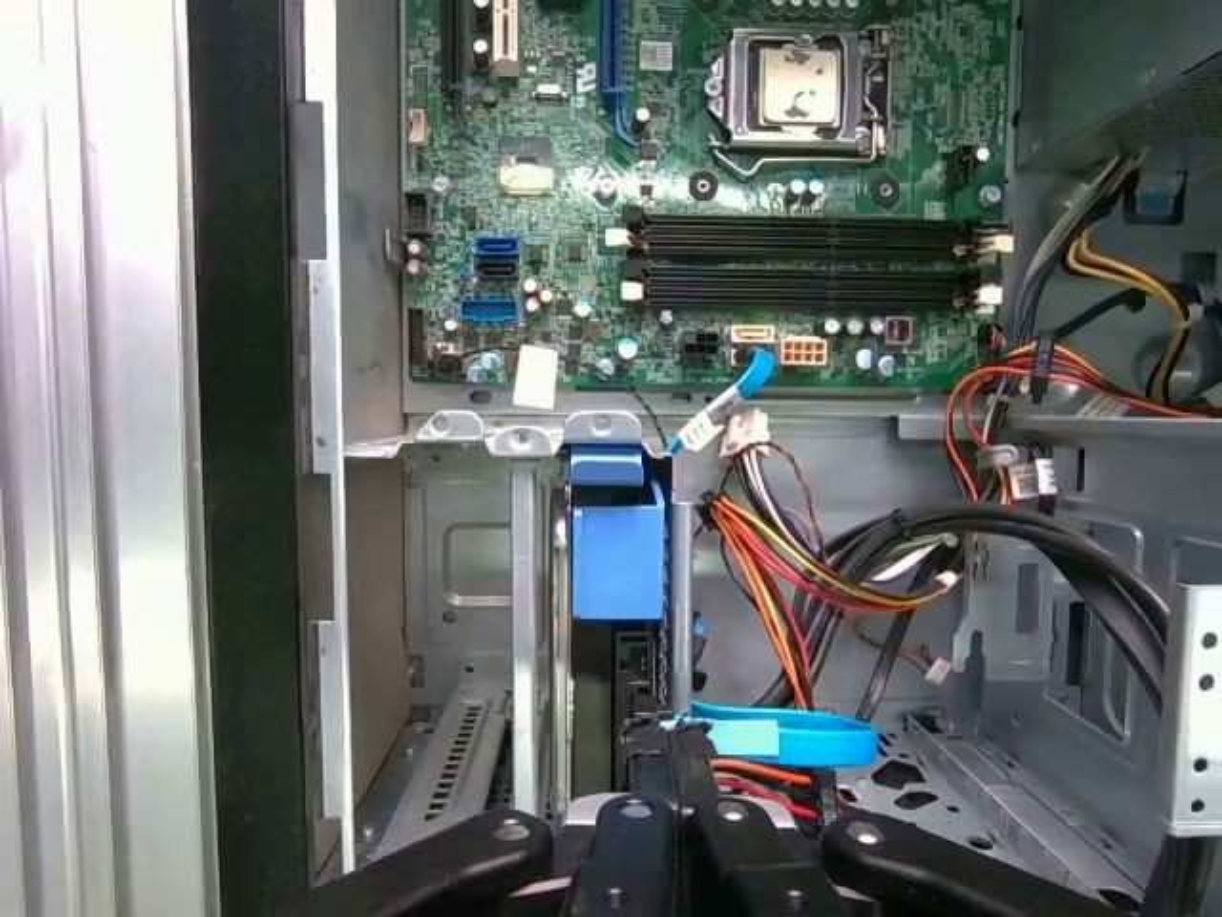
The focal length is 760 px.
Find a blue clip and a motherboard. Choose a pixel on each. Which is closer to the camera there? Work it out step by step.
Blue clip: at (770, 736), depth ≈ 19.1 cm
Motherboard: at (655, 190), depth ≈ 30.7 cm
Comparison: 19.1 < 30.7
Answer: blue clip
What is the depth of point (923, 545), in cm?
30.8
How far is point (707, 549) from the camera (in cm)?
33.1
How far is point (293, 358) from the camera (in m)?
0.15
